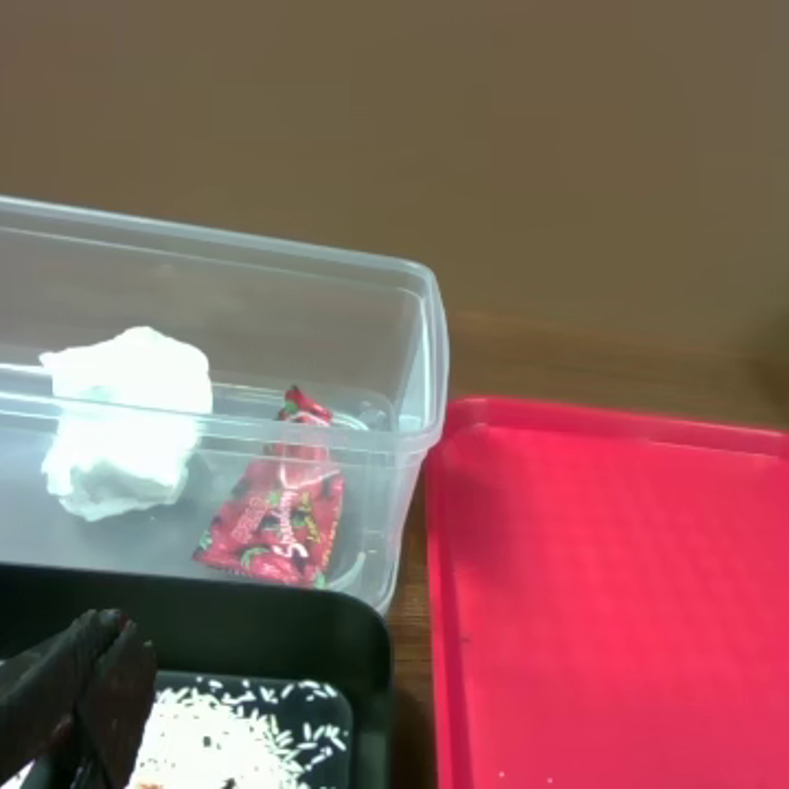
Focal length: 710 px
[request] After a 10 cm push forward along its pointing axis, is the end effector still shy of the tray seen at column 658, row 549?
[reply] yes
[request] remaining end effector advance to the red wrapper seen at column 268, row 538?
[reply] 7.4 in
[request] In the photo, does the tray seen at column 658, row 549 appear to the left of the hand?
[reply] no
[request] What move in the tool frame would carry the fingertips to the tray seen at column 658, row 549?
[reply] 3.6 in right, 6.9 in down, 9.6 in forward
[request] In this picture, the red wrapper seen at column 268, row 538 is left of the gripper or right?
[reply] left
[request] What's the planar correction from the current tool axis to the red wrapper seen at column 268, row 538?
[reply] 4.0 in left, 5.0 in down
